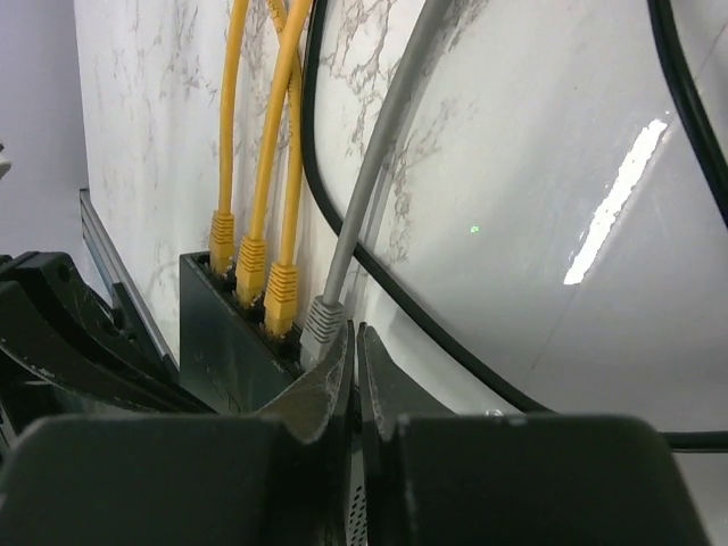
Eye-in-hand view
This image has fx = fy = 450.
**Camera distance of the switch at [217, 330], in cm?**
22.7 centimetres

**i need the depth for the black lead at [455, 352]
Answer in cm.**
13.1 centimetres

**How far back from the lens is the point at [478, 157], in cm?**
11.9 centimetres

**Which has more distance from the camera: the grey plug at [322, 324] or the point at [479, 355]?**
The grey plug at [322, 324]

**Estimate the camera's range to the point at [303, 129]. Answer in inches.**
6.8 inches

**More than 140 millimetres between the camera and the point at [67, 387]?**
Yes

